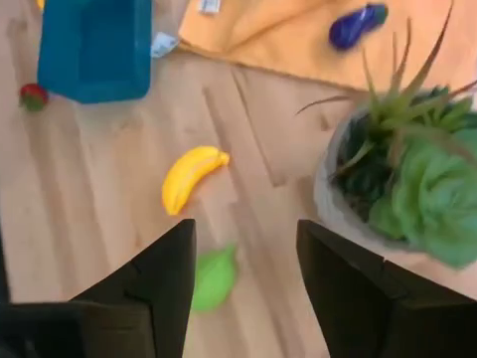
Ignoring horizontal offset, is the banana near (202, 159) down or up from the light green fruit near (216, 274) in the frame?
up
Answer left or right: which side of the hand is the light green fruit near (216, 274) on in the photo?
left
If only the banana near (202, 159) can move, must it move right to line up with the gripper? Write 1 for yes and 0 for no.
1
